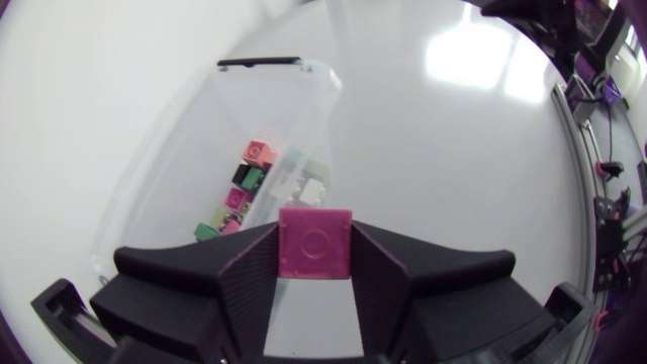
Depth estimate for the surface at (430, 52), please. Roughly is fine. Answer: approximately 42 cm
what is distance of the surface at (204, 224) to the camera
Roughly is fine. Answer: approximately 27 cm
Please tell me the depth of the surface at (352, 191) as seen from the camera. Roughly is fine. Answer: approximately 31 cm
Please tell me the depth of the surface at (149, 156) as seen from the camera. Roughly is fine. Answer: approximately 21 cm
